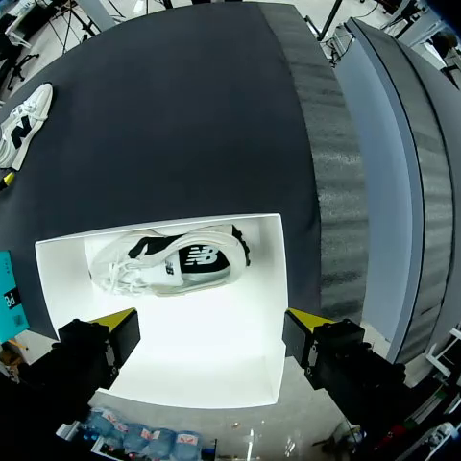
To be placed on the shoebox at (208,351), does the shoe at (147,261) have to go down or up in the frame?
Down.
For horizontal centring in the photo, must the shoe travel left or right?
Right.
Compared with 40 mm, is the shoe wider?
Yep.
